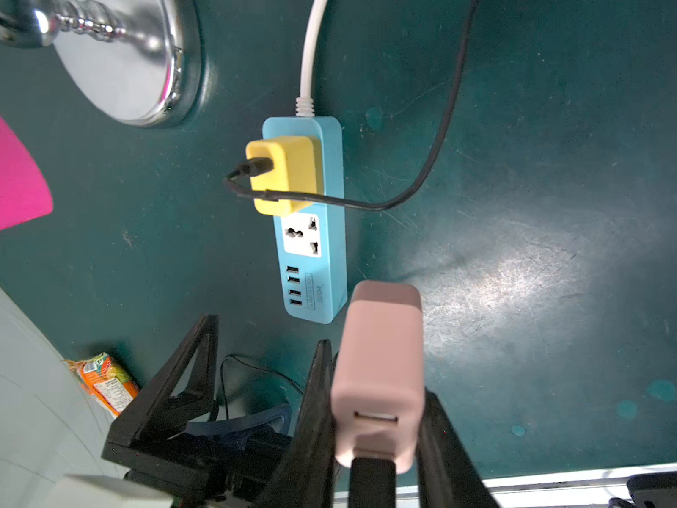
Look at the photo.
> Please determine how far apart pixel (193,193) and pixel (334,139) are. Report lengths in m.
Close to 0.178 m.
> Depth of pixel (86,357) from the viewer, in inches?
Somewhere near 22.3 in.
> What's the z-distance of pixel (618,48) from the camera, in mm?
Looks like 140 mm.
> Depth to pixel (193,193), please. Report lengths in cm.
Close to 31.1 cm.
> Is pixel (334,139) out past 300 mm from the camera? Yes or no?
no
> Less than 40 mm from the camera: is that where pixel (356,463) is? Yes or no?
no
